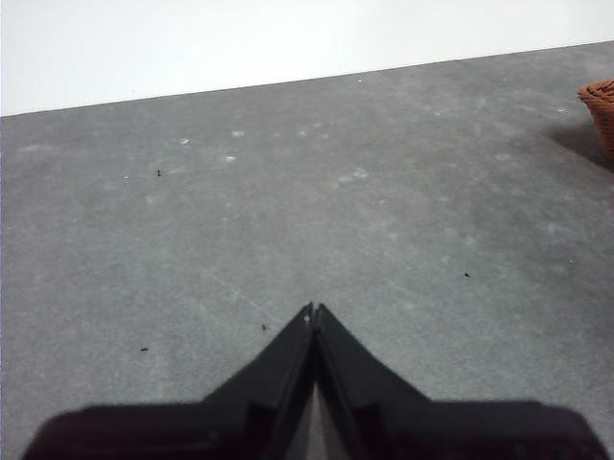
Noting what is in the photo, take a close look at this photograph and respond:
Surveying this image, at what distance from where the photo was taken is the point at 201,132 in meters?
0.561

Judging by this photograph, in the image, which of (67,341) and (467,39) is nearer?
(67,341)

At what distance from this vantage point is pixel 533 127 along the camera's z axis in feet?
1.715

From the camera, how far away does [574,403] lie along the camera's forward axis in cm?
22.5

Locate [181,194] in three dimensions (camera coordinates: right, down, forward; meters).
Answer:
(-0.130, -0.036, 0.428)

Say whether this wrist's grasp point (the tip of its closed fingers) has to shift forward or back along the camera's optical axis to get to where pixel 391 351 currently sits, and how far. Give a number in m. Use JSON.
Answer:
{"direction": "forward", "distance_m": 0.126}

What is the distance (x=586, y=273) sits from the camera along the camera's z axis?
1.004ft

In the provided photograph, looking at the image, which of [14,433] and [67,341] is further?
[67,341]

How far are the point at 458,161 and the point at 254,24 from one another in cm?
41.5

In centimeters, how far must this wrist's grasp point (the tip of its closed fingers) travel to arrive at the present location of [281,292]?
17.4

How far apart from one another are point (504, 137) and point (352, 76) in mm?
323

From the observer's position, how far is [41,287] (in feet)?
1.053

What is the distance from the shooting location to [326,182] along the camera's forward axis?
1.431 feet

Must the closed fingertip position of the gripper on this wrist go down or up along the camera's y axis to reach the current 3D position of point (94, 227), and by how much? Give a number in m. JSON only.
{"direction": "up", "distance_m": 0.030}

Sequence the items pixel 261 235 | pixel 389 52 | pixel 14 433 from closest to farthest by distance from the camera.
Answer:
pixel 14 433 → pixel 261 235 → pixel 389 52

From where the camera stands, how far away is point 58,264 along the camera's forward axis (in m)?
0.344

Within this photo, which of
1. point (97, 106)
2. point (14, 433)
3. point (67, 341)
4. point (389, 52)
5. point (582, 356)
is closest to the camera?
point (14, 433)

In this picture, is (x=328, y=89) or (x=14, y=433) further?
(x=328, y=89)

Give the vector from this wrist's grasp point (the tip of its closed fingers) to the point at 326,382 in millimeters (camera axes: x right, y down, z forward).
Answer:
(3, 8, -32)

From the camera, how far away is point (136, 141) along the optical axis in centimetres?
54.5

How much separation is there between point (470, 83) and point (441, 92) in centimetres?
6.4

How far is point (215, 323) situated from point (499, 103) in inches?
19.91

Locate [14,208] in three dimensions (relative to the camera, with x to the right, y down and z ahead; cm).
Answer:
(-28.7, -2.1, 41.9)

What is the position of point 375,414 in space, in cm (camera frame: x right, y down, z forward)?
(0.8, 2.5, 6.0)

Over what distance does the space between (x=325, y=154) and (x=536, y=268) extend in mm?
257

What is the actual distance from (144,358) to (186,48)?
21.93 inches

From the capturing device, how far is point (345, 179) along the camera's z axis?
1.438 feet
